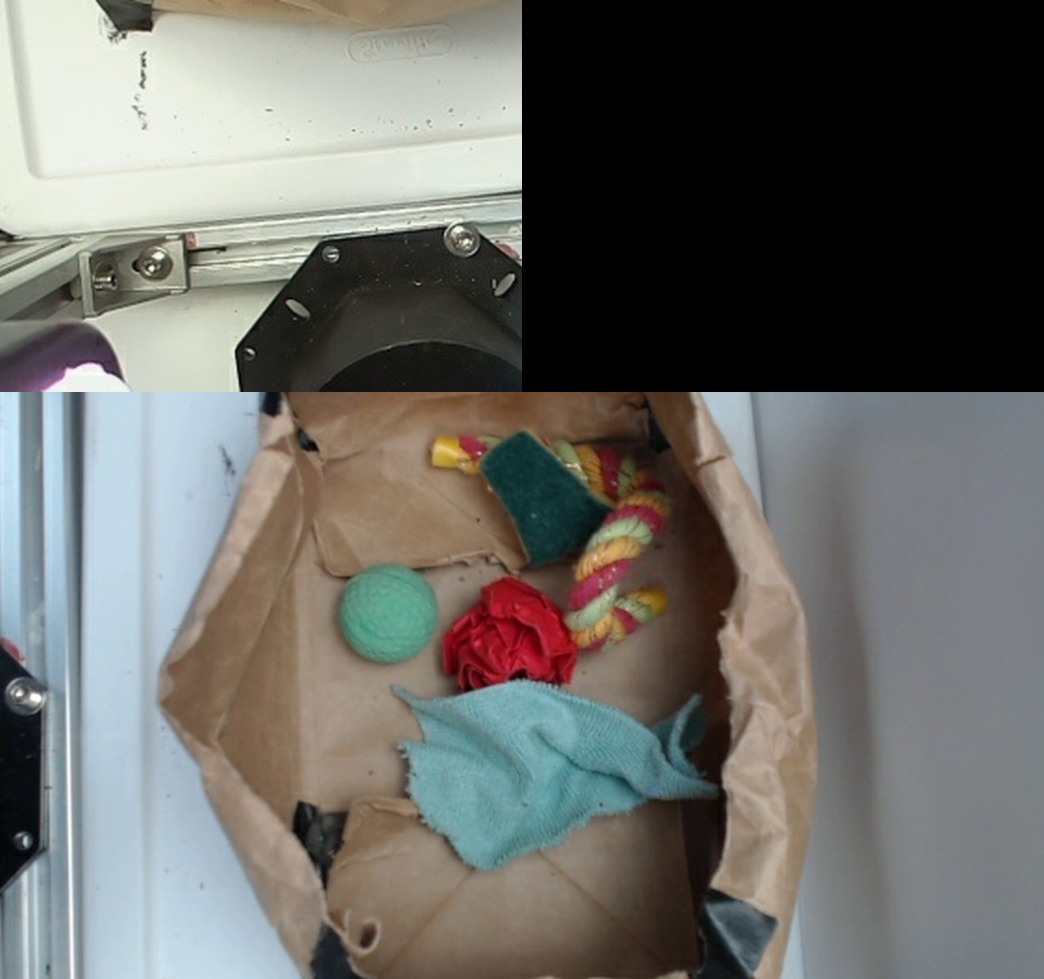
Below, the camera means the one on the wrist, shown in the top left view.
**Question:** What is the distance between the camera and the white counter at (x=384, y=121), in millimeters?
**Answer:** 292 millimeters from the camera.

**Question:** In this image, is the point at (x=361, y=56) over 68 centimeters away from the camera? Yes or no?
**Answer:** no

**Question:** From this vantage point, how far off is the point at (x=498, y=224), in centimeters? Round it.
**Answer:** It's roughly 29 centimeters from the lens.

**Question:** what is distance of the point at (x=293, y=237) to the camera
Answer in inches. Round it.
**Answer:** Roughly 12 inches from the viewpoint.

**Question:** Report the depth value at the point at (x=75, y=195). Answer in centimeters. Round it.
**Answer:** I'd estimate 33 centimeters.

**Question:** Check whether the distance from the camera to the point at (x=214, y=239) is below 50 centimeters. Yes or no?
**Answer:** yes

